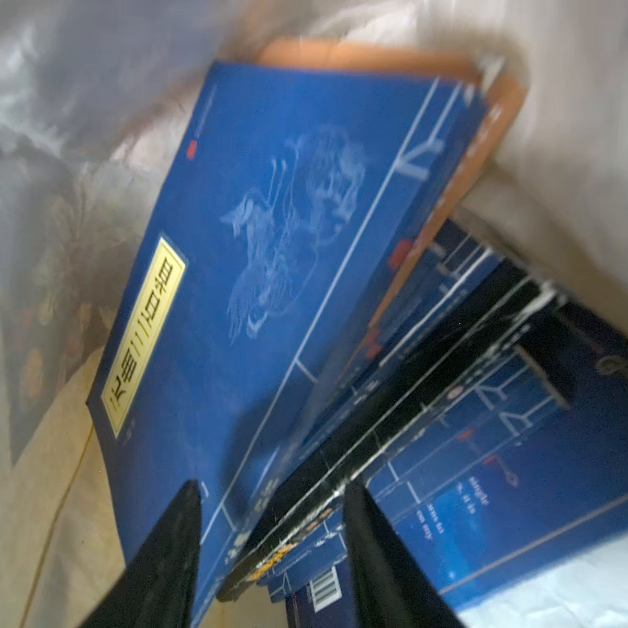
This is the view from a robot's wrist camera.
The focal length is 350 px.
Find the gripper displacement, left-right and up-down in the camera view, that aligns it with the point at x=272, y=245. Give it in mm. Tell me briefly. 1 mm left and 55 mm up, roughly.
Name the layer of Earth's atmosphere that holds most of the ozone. The stratosphere
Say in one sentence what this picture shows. A close view of a few blue books lying among pale, crinkled material, with a dark two-fingered gripper in front of them.
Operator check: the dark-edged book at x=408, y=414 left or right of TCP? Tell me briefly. Right, judging by the image.
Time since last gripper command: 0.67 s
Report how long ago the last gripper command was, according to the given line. 0.67 s
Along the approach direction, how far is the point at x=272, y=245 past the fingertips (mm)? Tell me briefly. Roughly 42 mm.
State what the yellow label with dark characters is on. It is on the front cover of a blue book.
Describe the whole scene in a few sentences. Several mostly blue books lie at angles, surrounded by what looks like pale, crinkled plastic. The uppermost blue cover has a faint white line drawing and a yellow label with dark vertical characters. Two dark gripper fingers reach in from the bottom edge.
